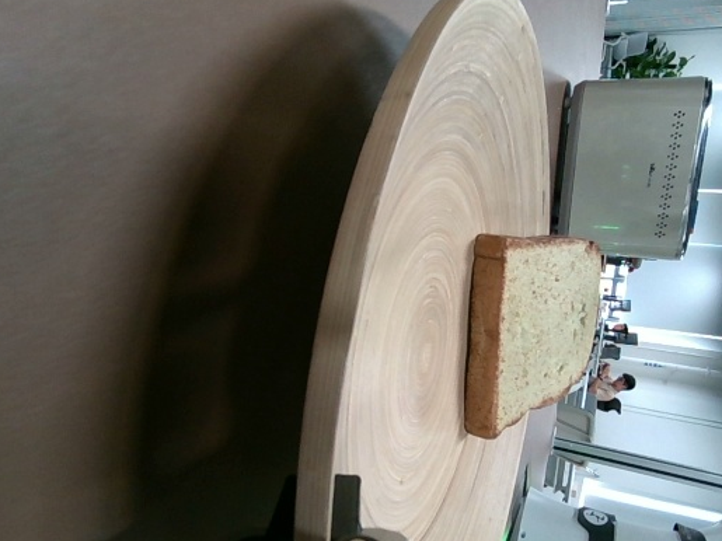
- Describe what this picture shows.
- A sideways view shows a slice of bread on a round wooden plate, with a toaster behind it and a bright workspace in the background.
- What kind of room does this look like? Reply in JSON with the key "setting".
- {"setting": "indoor office or workspace"}
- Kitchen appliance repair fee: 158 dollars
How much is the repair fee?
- 158 dollars
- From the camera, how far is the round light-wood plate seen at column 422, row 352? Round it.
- 25 centimeters
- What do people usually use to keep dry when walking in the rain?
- An umbrella or a raincoat
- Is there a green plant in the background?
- Yes, there is a green plant in the background.
